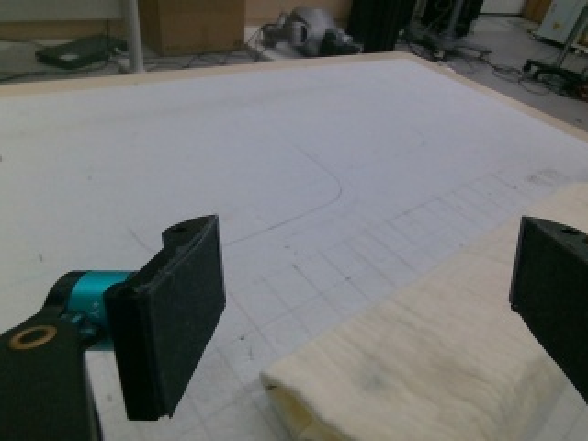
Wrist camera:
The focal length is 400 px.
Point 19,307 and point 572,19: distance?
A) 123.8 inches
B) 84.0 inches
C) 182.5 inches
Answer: C)
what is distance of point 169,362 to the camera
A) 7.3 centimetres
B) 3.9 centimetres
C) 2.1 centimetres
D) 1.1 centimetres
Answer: A)
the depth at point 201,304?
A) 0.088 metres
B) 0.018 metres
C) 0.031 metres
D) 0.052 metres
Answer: A)
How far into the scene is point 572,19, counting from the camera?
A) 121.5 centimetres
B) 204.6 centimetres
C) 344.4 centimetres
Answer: C)
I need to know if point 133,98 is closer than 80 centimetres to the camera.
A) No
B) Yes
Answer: B)
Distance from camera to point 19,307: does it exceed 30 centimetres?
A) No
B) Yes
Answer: A)
